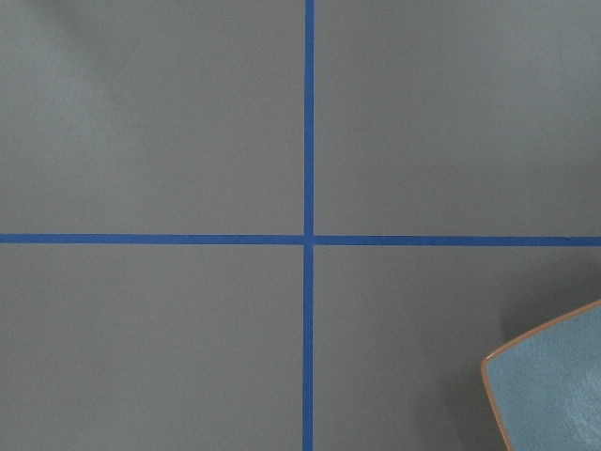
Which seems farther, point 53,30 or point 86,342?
point 53,30

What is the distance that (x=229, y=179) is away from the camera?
467 millimetres

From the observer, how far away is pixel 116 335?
0.443m

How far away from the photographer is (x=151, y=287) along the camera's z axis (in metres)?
0.450

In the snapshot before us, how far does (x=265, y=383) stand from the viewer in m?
0.434

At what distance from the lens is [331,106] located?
1.571 feet

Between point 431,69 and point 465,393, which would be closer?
point 465,393

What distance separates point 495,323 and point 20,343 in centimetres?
48.3

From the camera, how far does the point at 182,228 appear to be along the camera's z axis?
0.459 m

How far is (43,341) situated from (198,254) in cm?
17.9

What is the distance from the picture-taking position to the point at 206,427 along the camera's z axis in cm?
42.8

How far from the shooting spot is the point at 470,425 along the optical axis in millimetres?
424

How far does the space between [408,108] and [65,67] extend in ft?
1.270

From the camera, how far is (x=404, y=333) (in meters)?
0.440

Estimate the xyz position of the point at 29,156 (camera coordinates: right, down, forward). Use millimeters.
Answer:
(-295, -77, 473)

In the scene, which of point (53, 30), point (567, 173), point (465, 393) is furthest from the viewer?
point (53, 30)

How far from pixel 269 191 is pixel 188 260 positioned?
0.112m

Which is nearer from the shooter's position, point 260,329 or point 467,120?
point 260,329

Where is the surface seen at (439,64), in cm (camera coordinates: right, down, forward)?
(15.5, -18.1, 48.5)

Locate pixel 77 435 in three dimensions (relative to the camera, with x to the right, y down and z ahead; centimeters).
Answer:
(-22.0, 20.5, 42.8)

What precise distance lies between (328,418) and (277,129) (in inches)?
11.94

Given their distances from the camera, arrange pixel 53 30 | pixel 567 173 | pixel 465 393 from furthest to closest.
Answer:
1. pixel 53 30
2. pixel 567 173
3. pixel 465 393

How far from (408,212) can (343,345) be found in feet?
0.501
